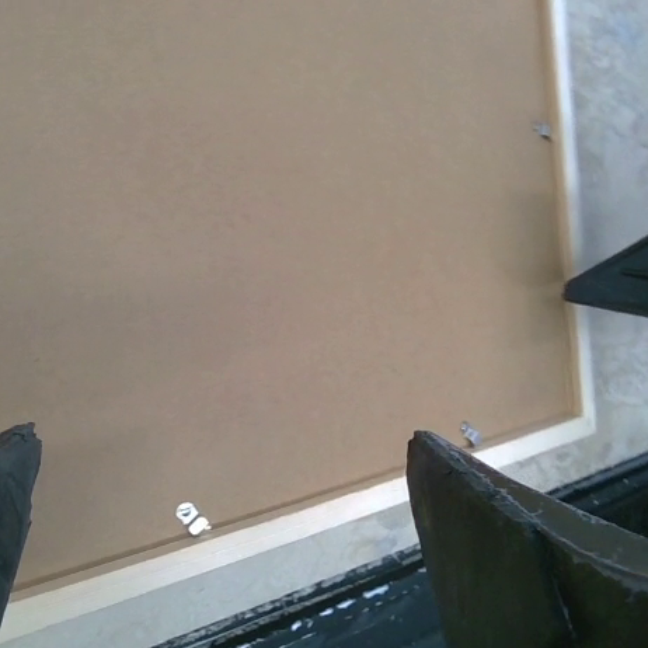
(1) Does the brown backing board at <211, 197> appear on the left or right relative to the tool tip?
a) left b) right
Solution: a)
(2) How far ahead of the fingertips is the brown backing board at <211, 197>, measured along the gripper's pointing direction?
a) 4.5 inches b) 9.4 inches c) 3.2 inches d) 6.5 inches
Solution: d)
